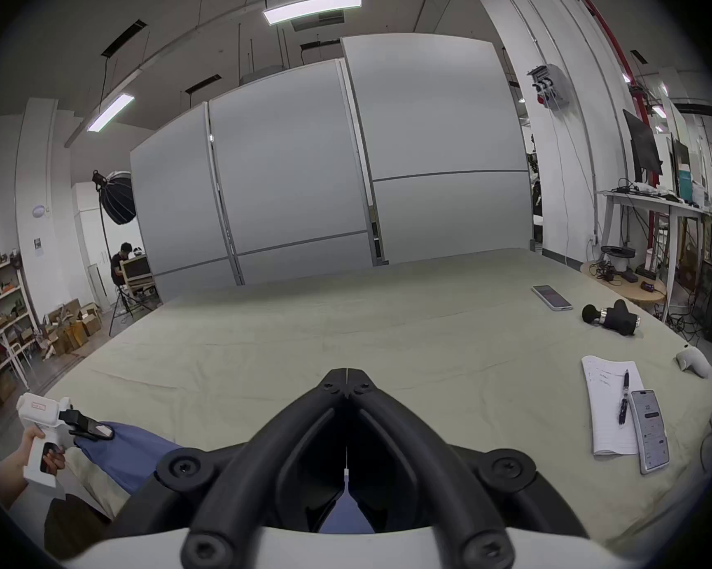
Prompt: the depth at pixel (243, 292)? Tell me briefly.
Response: 1.07 m.

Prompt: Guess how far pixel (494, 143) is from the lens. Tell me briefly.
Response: Approximately 1.24 m.

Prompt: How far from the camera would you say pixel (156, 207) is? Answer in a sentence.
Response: That's 1.39 m.

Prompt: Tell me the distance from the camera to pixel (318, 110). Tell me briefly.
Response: 1.21 m, roughly.

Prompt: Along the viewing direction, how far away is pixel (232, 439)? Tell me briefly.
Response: About 0.31 m from the camera.

